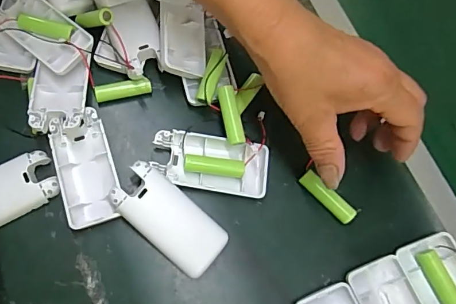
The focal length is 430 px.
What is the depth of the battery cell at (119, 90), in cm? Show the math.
Edge pixels: (94, 95), (151, 85)
Real size ≈ 5.2 cm
Size in pixels = sqrt((151 - 94)^2 + (95 - 85)^2) = 58 px
Depth = focal length * real size / size in pixels = 430 * 5.2 / 58 = 38.6 cm
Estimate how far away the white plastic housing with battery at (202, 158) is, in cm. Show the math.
Edge pixels: (153, 147), (268, 166)
Real size ≈ 9.7 cm
Size in pixels = sqrt((268 - 153)^2 + (166 - 147)^2) = 117 px
Depth = focal length * real size / size in pixels = 430 * 9.7 / 117 = 35.6 cm
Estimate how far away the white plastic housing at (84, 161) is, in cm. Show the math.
Edge pixels: (85, 108), (114, 219)
Real size ≈ 9.4 cm
Size in pixels = sqrt((114 - 85)^2 + (219 - 108)^2) = 115 px
Depth = focal length * real size / size in pixels = 430 * 9.4 / 115 = 35.1 cm
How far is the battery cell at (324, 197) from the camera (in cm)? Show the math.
Edge pixels: (302, 175), (353, 221)
Real size ≈ 5.5 cm
Size in pixels = sqrt((353 - 302)^2 + (221 - 175)^2) = 69 px
Depth = focal length * real size / size in pixels = 430 * 5.5 / 69 = 34.3 cm
